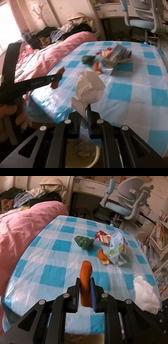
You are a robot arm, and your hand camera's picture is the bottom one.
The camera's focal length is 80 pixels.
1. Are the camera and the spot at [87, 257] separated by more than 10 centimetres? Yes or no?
Yes
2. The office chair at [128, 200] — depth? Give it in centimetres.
Approximately 51.5 centimetres
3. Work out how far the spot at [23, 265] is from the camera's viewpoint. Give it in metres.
Approximately 0.162 metres
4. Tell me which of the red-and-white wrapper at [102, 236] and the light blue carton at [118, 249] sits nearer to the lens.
The light blue carton
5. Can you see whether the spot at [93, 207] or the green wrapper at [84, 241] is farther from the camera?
The spot at [93, 207]
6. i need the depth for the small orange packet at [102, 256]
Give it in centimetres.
Approximately 23.0 centimetres
